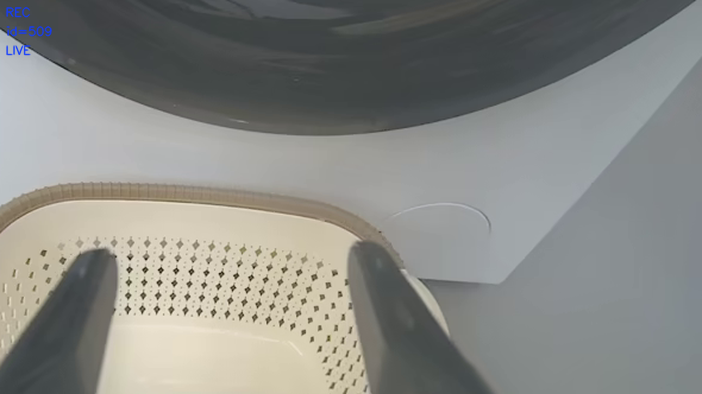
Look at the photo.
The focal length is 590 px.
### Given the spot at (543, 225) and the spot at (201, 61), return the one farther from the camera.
The spot at (543, 225).

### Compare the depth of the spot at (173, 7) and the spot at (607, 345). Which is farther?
The spot at (607, 345).

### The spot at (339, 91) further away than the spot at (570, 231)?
No.

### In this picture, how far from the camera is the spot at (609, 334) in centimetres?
61.2 cm.

